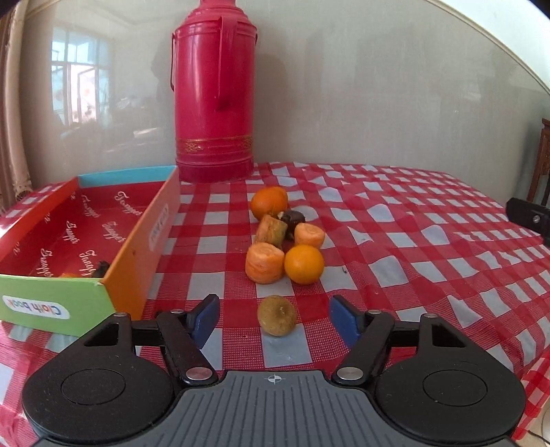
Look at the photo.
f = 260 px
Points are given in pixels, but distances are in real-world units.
pixel (168, 297) → pixel (433, 240) length: 30.8 centimeters.
distance between pixel (175, 72) and pixel (436, 310): 50.0 centimeters.
est. distance pixel (80, 217) to pixel (491, 243): 61.2 centimeters.
camera depth of pixel (175, 72): 35.5 centimeters.
pixel (433, 240) depth estimate: 28.5 centimeters.
camera depth of pixel (436, 310): 18.3 centimeters.
range to pixel (491, 243): 28.5 centimeters.
